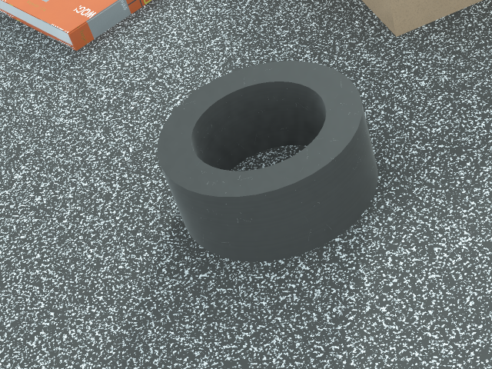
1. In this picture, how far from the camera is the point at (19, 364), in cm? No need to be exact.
54 cm
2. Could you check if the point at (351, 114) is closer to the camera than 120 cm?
yep
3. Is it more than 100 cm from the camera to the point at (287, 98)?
nope
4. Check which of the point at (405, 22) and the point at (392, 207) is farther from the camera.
the point at (405, 22)
